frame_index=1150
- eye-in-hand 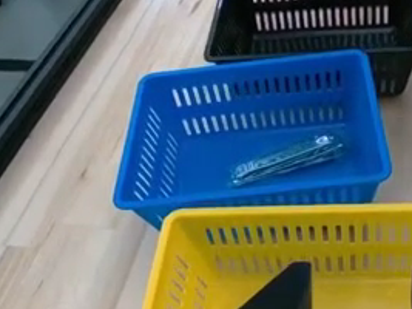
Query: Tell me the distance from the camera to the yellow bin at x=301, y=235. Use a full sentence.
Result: The estimated depth of the yellow bin at x=301, y=235 from the camera is 26 centimeters.
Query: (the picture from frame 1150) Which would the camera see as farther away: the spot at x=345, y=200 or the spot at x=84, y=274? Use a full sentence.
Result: Between the spot at x=84, y=274 and the spot at x=345, y=200, the one that lies farther from the camera is the spot at x=84, y=274.
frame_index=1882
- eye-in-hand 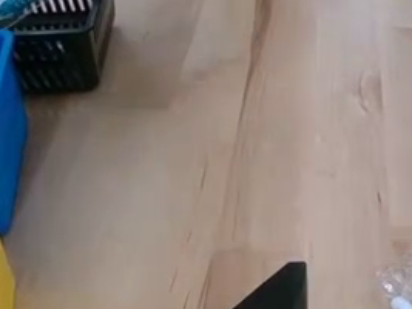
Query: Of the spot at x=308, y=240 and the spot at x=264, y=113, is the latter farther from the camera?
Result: yes
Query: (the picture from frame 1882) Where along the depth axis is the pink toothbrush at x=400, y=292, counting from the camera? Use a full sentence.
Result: The range from the camera to the pink toothbrush at x=400, y=292 is 23 centimeters.
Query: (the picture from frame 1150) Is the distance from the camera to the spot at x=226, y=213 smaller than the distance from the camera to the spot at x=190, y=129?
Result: yes
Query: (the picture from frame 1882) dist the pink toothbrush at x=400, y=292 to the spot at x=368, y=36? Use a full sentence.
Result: From the pink toothbrush at x=400, y=292 to the spot at x=368, y=36 it is 22 centimeters.
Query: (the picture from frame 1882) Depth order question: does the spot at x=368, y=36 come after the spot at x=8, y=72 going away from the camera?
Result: yes
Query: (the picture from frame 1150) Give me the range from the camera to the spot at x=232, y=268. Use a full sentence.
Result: The depth at the spot at x=232, y=268 is 29 centimeters.
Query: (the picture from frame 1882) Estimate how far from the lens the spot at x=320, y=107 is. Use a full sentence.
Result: The depth at the spot at x=320, y=107 is 33 centimeters.
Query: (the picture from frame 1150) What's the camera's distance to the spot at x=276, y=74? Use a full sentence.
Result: The estimated depth of the spot at x=276, y=74 from the camera is 35 centimeters.
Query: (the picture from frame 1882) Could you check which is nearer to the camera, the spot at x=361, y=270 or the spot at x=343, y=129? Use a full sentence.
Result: Between the spot at x=343, y=129 and the spot at x=361, y=270, the nearer to the camera turns out to be the spot at x=361, y=270.
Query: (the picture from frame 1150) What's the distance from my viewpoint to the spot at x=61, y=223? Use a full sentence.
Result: The camera sees the spot at x=61, y=223 at a depth of 37 centimeters.
